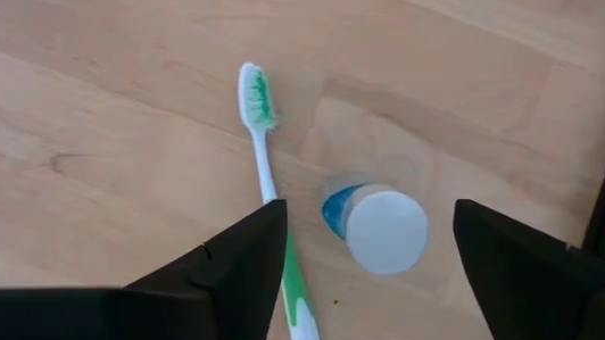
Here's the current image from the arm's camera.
(1) Assuming they are the same real size, which would fill more of this camera's frame, the white cap @ (379, 230) or the green-and-white toothbrush @ (267, 188)?
Solution: the white cap
(2) If the green-and-white toothbrush @ (267, 188) and the white cap @ (379, 230) traded places, would the green-and-white toothbrush @ (267, 188) then be on the right or left of the white cap @ (379, 230) in the photo?
Solution: right
(3) In a left-right flipped copy of this picture, which side would the green-and-white toothbrush @ (267, 188) be on relative to the white cap @ (379, 230), left or right?
Solution: right
(4) If you ran a tape measure from the lens to each object, which of the white cap @ (379, 230) or the green-and-white toothbrush @ (267, 188) would give the smaller reading?
Solution: the white cap
